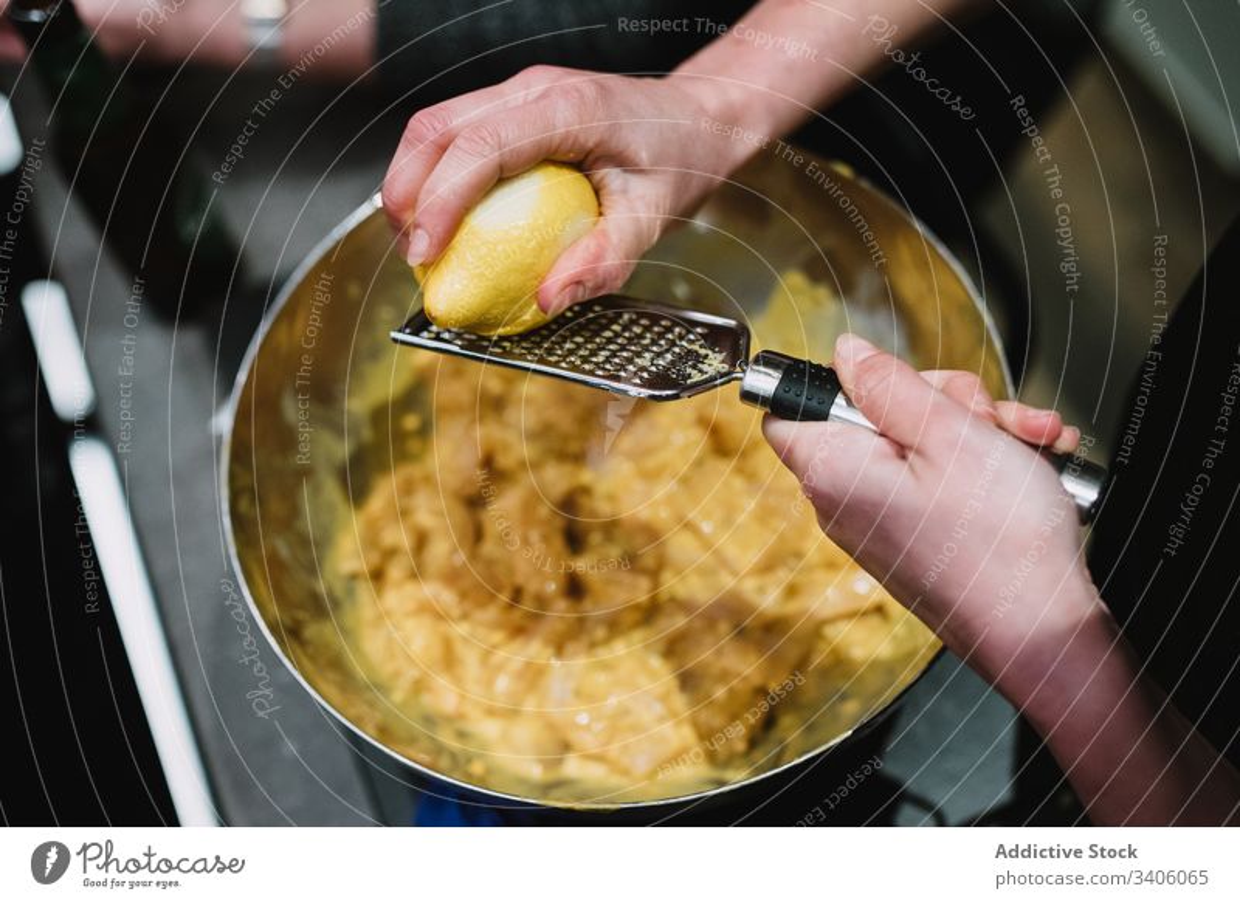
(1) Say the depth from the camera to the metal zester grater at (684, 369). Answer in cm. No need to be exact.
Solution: 44 centimeters
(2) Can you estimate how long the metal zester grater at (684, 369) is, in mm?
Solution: 235 millimeters
